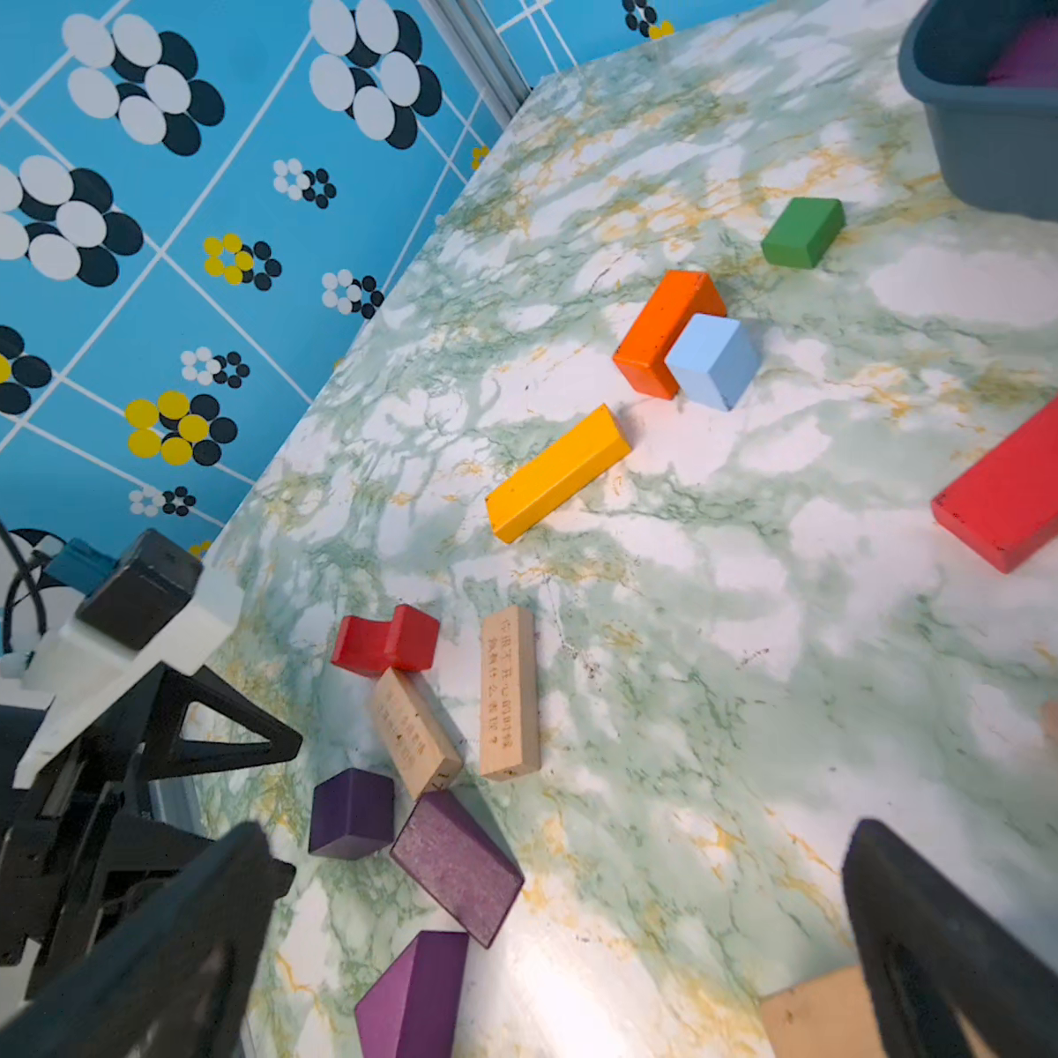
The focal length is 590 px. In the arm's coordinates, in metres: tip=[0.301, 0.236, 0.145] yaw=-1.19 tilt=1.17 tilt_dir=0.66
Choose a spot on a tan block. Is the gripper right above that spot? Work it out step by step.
Tan block: pixel (505, 633)
Spot straight below the gripper: (781, 918)
Gap right in the picture ≈ -0.104 m
Gap up in the picture ≈ 0.115 m
Picture right, in the arm's axes = (cos(yaw), sin(yaw)) = (cos(-1.19), sin(-1.19)) = (0.372, -0.928)
Picture up, in the arm's axes = (-sin(yaw), cos(yaw)) = (0.928, 0.372)
Move = gap right × picture right + gap up × picture up = -0.104 × (0.372, -0.928) + 0.115 × (0.928, 0.372) = (0.068, 0.139) m
Target = tip + move = (0.301, 0.236) + (0.068, 0.139) = (0.369, 0.375) m
Length of the move = √(0.068² + 0.139²) = 0.155 m
Lined up (within 0.02 m)? 0.155 ≥ 0.02, so no
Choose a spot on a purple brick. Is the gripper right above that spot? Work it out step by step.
Purple brick: pixel (447, 853)
Spot straight below the gripper: (781, 918)
Gap right in the picture ≈ -0.133 m
Gap up in the picture ≈ 0.025 m
Picture right, in the arm's axes = (cos(yaw), sin(yaw)) = (cos(-1.19), sin(-1.19)) = (0.372, -0.928)
Picture up, in the arm's axes = (-sin(yaw), cos(yaw)) = (0.928, 0.372)
Move = gap right × picture right + gap up × picture up = -0.133 × (0.372, -0.928) + 0.025 × (0.928, 0.372) = (-0.026, 0.133) m
Target = tip + move = (0.301, 0.236) + (-0.026, 0.133) = (0.275, 0.369) m
Length of the move = √((-0.026)² + 0.133²) = 0.136 m
Lined up (within 0.02 m)? 0.136 ≥ 0.02, so no
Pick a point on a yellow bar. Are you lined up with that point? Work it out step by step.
Yellow bar: pixel (540, 487)
Spot straight below the gripper: (781, 918)
Gap right in the picture ≈ -0.083 m
Gap up in the picture ≈ 0.191 m
Picture right, in the arm's axes = (cos(yaw), sin(yaw)) = (cos(-1.19), sin(-1.19)) = (0.372, -0.928)
Picture up, in the arm's axes = (-sin(yaw), cos(yaw)) = (0.928, 0.372)
Move = gap right × picture right + gap up × picture up = -0.083 × (0.372, -0.928) + 0.191 × (0.928, 0.372) = (0.146, 0.148) m
Target = tip + move = (0.301, 0.236) + (0.146, 0.148) = (0.447, 0.384) m
Length of the move = √(0.146² + 0.148²) = 0.208 m
Lined up (within 0.02 m)? 0.208 ≥ 0.02, so no
